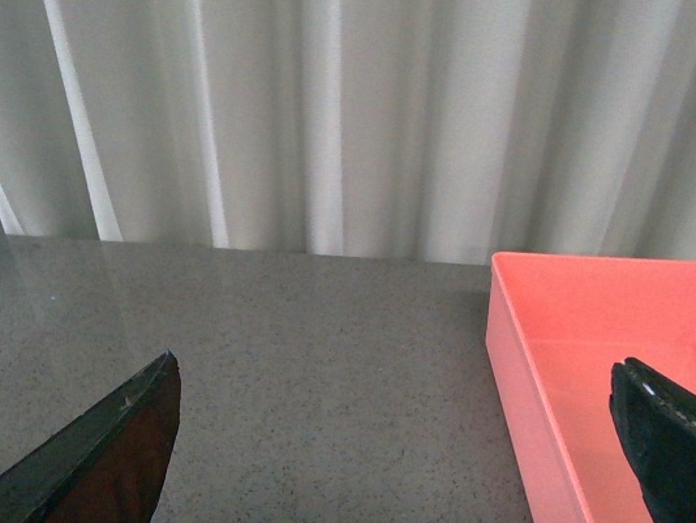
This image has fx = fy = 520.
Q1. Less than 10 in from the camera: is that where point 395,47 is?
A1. no

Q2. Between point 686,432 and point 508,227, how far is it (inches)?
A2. 26.0 in

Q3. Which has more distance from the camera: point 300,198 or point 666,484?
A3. point 300,198

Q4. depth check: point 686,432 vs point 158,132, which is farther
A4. point 158,132

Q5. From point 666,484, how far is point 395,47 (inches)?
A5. 22.5 in

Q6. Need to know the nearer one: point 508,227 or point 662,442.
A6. point 662,442

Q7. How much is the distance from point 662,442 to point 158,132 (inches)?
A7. 27.4 in

